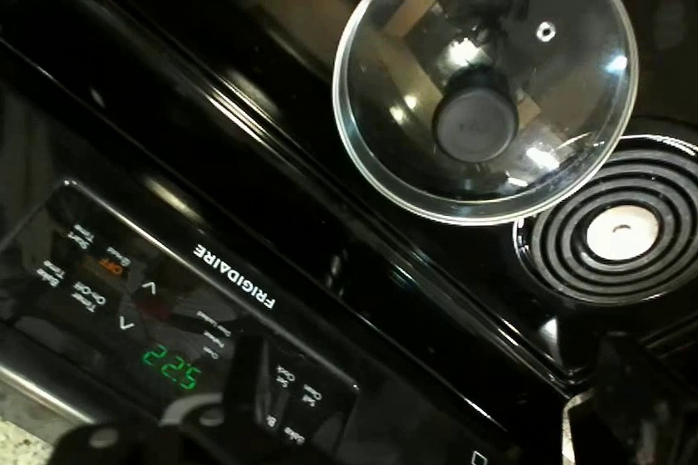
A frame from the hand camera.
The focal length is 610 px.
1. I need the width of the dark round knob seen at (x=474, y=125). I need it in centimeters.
It measures about 5.1 cm.
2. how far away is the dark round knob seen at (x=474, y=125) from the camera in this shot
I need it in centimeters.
Maybe 38.7 cm.
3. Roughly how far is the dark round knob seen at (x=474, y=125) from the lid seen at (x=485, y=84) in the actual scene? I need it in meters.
Estimated: 0.026 m.
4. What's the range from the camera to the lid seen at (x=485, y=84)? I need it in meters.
0.383 m.
